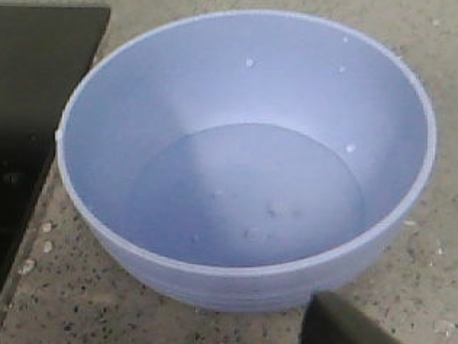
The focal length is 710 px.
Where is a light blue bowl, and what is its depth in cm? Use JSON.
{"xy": [244, 154], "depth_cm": 34.7}
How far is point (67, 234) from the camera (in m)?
0.348
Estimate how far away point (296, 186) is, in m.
0.332
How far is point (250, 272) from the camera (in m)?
0.233
